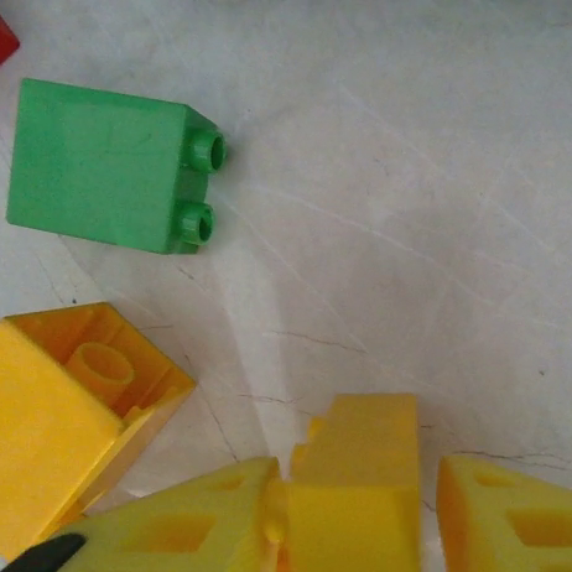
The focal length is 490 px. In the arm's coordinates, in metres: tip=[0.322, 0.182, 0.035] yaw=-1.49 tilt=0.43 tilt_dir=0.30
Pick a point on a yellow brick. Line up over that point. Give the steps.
Yellow brick: pixel (352, 477)
Going straight down, the gripper lands at: (358, 482)
Error right in the image: about 0.002 m
Error up in the image: about 0.011 m
Image right, in the arm's axes = (cos(yaw), sin(yaw)) = (cos(-1.49), sin(-1.49)) = (0.081, -0.997)
Image up, in the arm's axes = (-sin(yaw), cos(yaw)) = (0.997, 0.081)
Move = error right * image right + error up * image up = 0.002 * (0.081, -0.997) + 0.011 * (0.997, 0.081) = (0.011, -0.001) m
Goal = tip + move = (0.322, 0.182) + (0.011, -0.001) = (0.333, 0.181) m
Distance to move = sqrt(0.011^2 + (-0.001)^2) = 0.011 m
Lined up before the move (within 0.02 m)? 0.011 < 0.02, so yes
